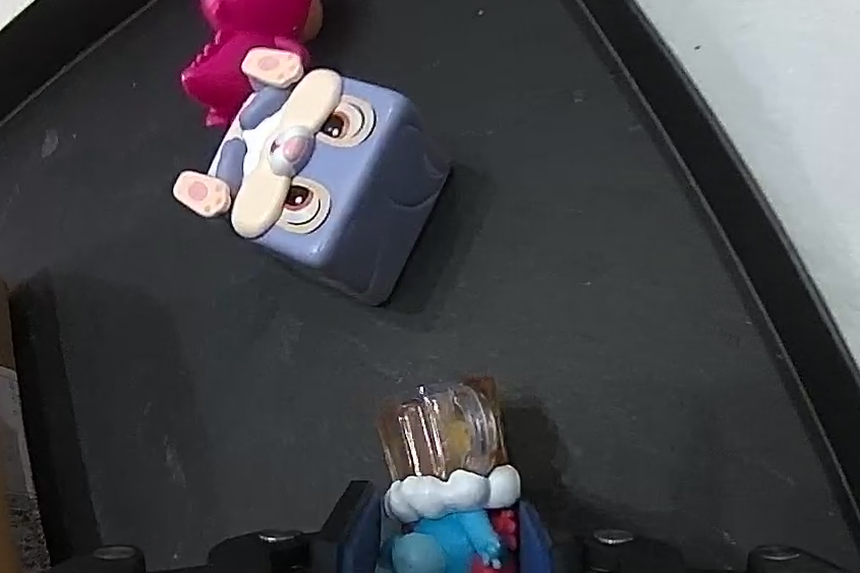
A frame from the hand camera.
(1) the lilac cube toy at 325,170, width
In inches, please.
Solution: My estimate is 2.0 in.
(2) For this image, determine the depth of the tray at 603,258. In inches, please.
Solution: 6.6 in.
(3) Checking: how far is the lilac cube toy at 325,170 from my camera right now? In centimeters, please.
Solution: Estimated at 15.6 cm.
